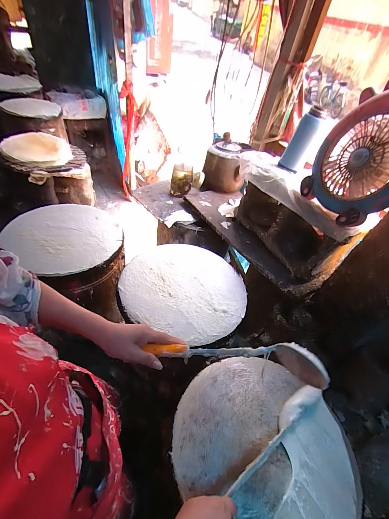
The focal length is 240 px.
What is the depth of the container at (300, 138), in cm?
75.7
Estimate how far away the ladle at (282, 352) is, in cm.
40.2
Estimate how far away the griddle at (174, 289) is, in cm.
70.4
